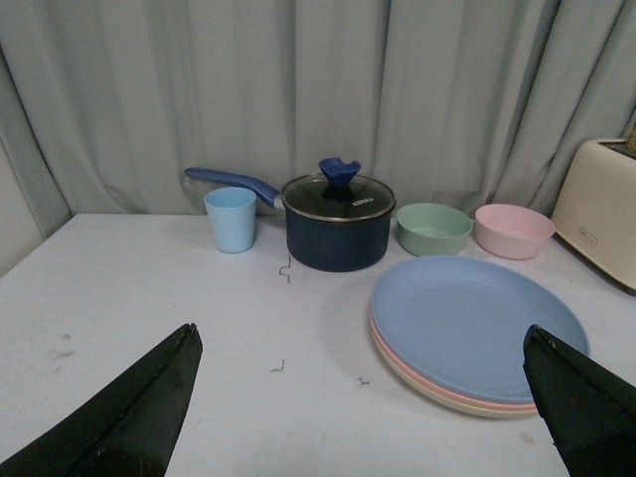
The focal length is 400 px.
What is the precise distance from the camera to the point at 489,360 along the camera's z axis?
0.421 metres

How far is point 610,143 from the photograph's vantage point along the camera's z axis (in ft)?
1.992

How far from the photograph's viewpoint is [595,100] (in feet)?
1.930

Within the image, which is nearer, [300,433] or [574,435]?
[574,435]

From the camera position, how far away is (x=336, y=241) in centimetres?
53.9

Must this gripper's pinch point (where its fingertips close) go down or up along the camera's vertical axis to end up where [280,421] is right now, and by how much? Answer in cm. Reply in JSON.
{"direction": "down", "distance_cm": 14.2}

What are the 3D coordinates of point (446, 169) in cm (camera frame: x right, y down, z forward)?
(21.7, -12.6, 66.6)

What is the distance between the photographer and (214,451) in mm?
337

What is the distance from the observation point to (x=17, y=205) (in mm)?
584

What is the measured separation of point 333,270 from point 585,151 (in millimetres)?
435

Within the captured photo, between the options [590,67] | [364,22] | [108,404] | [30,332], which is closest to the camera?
[108,404]

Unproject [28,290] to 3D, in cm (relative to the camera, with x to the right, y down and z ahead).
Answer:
(-38.5, 6.2, 52.2)

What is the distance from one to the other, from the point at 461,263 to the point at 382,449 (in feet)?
0.900

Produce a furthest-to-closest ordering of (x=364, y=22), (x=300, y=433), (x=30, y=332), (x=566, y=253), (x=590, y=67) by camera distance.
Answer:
(x=566, y=253) → (x=590, y=67) → (x=364, y=22) → (x=30, y=332) → (x=300, y=433)

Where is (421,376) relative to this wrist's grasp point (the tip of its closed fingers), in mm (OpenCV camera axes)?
(89, 102, 269)

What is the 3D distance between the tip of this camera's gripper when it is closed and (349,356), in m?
0.346

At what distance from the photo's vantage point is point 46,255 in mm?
589

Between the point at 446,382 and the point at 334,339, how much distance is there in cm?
13.8

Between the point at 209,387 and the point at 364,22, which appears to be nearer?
the point at 209,387

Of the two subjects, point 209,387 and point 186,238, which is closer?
point 209,387

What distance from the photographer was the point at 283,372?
41.2 centimetres

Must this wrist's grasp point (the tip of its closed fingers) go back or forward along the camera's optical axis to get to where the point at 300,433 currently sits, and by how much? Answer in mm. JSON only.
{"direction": "forward", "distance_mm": 252}

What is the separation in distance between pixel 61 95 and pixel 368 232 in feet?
1.569

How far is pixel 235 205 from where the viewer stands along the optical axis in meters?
0.616

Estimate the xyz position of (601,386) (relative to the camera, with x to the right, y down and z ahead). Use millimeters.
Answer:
(55, 28, 76)

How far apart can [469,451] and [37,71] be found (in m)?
0.699

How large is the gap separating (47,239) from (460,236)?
0.644m
